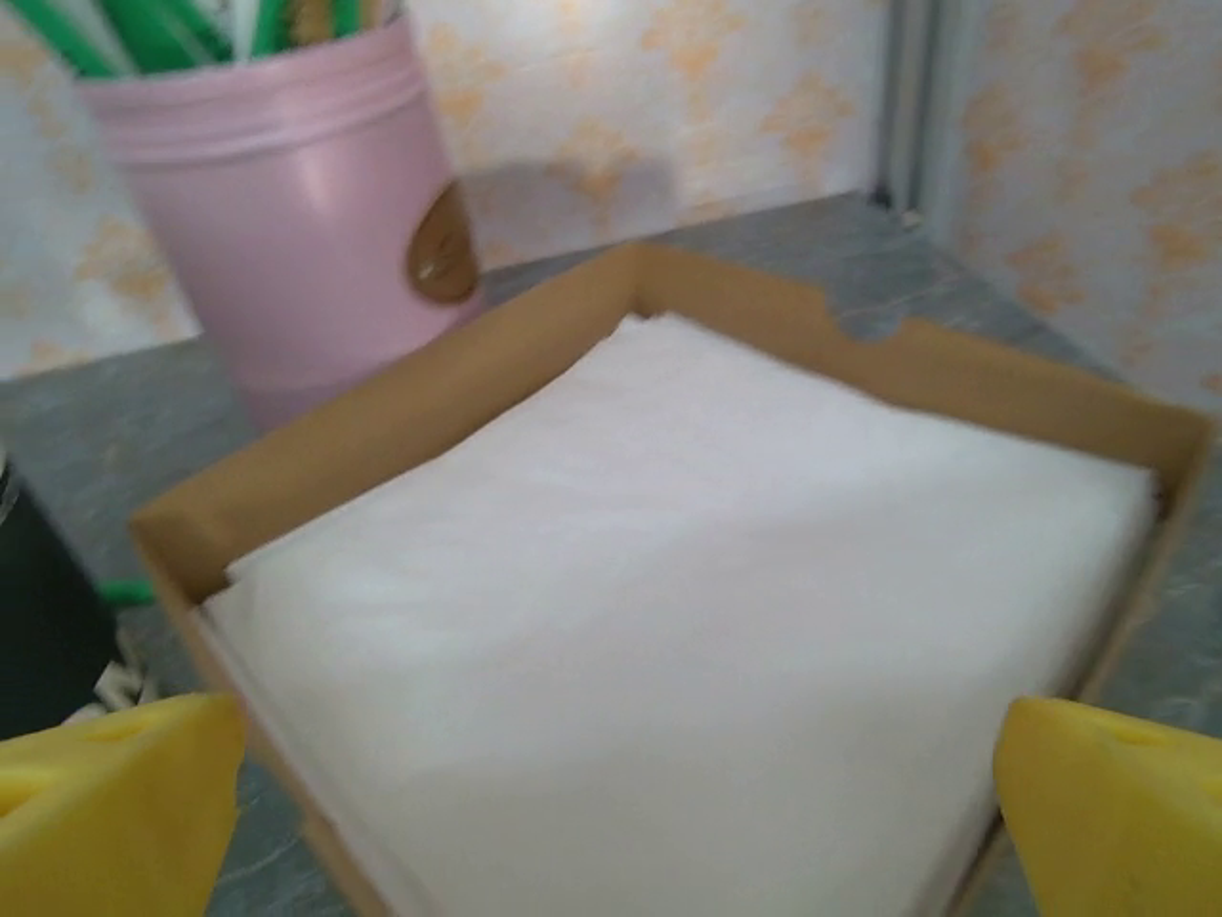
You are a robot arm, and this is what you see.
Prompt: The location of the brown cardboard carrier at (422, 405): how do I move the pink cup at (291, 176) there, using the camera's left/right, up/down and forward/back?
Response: Right by 0.9 in, then down by 2.5 in, then forward by 2.3 in

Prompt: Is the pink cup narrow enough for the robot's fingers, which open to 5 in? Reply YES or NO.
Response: YES

